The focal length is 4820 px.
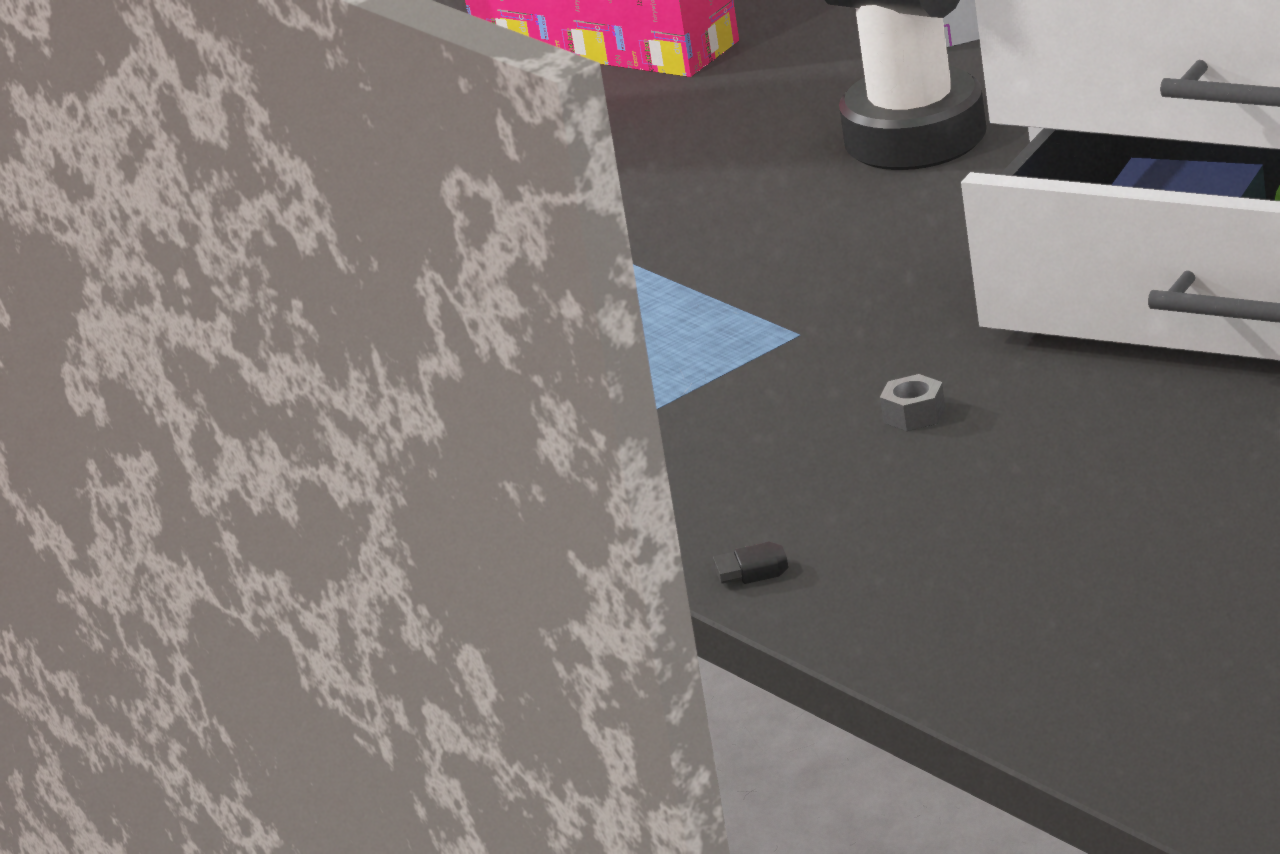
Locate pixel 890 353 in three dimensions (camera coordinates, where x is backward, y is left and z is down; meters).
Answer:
(-2.820, -0.147, -0.043)

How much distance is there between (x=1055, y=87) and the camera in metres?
2.752

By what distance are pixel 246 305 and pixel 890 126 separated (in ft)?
3.504

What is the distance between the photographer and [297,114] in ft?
6.262

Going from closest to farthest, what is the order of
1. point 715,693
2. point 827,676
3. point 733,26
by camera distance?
point 827,676 → point 733,26 → point 715,693

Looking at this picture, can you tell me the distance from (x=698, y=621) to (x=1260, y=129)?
43.2 centimetres

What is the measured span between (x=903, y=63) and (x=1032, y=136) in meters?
0.165

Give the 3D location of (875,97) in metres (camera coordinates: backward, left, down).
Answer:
(-3.039, -0.149, -0.208)

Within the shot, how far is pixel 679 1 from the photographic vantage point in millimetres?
3183

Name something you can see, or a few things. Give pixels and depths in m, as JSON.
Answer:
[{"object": "plug", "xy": [751, 563], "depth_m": 2.603}]

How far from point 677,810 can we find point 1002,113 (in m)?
0.962

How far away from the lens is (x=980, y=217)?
2766mm

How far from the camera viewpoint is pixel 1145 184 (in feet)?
9.287

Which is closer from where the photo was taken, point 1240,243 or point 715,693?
point 1240,243

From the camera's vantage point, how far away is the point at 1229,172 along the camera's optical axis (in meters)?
2.828

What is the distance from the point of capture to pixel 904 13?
118.00 inches

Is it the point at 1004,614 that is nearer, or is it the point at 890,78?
the point at 1004,614

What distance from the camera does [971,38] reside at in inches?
125.65
